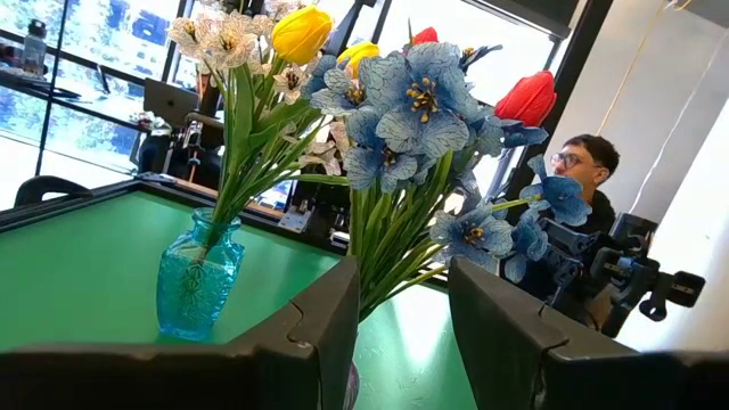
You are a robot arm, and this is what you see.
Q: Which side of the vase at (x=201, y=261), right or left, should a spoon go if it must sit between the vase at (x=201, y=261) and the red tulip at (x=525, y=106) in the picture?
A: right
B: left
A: A
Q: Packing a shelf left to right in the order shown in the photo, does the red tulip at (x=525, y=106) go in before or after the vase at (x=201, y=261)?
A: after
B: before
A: A
